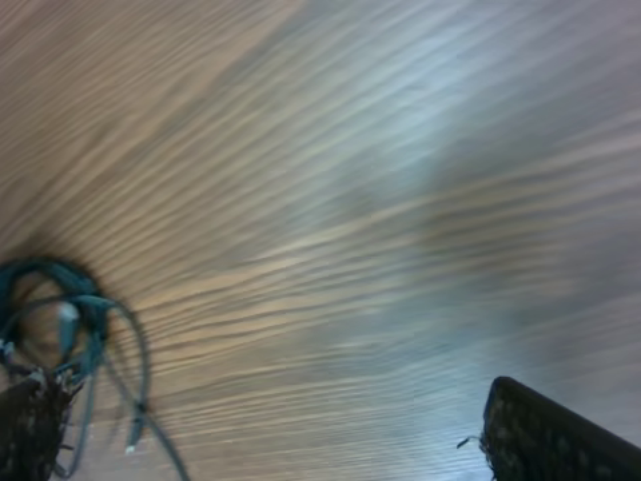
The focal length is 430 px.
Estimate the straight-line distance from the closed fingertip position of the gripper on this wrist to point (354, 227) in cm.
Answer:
16.3

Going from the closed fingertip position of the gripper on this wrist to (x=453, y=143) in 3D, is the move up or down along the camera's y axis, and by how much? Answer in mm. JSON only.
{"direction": "up", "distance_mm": 84}

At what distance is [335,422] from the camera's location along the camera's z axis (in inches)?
10.95

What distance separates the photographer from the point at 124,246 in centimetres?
29.6

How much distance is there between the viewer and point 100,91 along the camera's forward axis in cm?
27.8

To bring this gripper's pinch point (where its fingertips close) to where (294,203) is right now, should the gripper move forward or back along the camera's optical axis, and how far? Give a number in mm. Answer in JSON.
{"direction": "forward", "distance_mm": 162}

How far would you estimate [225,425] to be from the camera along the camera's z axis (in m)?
0.302

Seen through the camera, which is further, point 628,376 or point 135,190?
point 135,190

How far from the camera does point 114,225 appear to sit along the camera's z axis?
29.5 centimetres

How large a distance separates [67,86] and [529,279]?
1.030ft

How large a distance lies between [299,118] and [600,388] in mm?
212

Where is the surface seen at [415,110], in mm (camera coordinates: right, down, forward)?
(49, -68, 229)

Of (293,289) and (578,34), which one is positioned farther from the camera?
(293,289)

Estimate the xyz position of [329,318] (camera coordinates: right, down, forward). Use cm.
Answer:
(0.5, 4.7, 26.5)

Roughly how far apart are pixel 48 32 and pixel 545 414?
1.145ft

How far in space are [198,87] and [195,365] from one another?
0.187m

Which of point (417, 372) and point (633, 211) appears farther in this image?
point (417, 372)

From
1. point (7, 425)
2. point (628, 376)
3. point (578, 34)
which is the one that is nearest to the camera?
point (7, 425)

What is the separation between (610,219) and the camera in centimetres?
21.7

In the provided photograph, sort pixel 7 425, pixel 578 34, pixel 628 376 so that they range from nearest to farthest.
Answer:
1. pixel 7 425
2. pixel 578 34
3. pixel 628 376

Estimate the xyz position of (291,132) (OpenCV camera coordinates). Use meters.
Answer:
(-0.017, -0.062, 0.249)

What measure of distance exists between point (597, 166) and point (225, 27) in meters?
0.208

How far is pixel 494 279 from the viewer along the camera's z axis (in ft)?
0.773

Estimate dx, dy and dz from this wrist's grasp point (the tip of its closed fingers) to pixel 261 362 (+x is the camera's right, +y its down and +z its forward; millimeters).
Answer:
(-31, 46, 190)

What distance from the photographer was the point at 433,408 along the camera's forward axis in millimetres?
259

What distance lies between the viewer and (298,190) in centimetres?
25.5

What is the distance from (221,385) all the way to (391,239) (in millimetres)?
157
